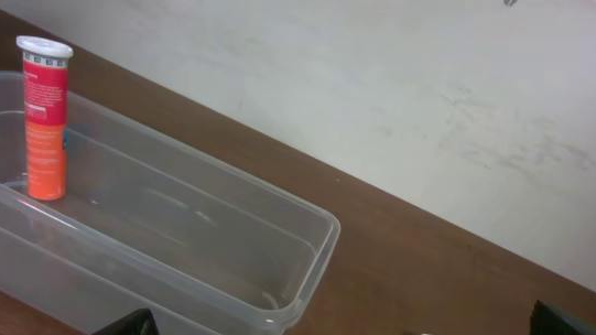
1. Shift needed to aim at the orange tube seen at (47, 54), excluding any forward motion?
Left 8.5 in; up 2.3 in.
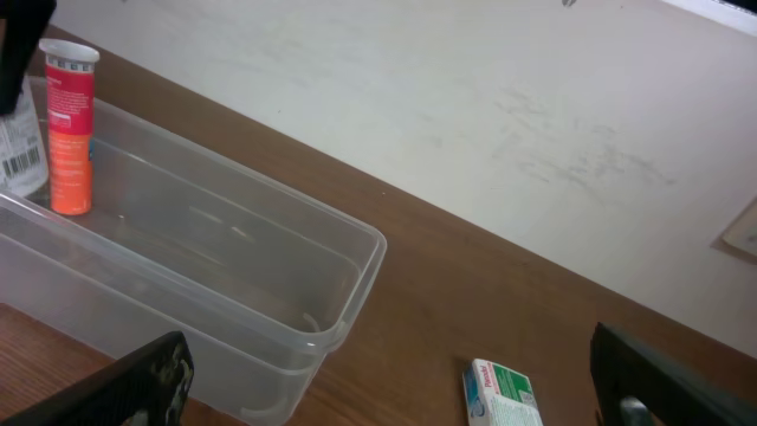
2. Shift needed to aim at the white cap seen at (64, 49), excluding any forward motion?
Left 8.8 in; up 2.5 in.
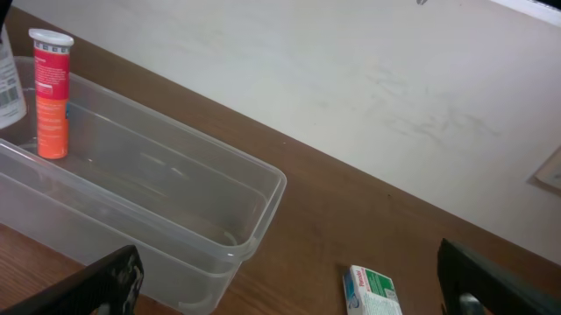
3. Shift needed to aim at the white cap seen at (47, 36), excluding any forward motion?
Left 8.7 in; up 2.5 in.
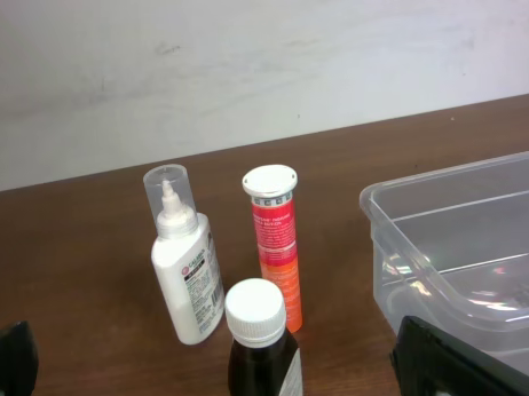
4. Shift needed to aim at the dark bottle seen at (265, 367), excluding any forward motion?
Right 0.9 in; down 3.2 in.
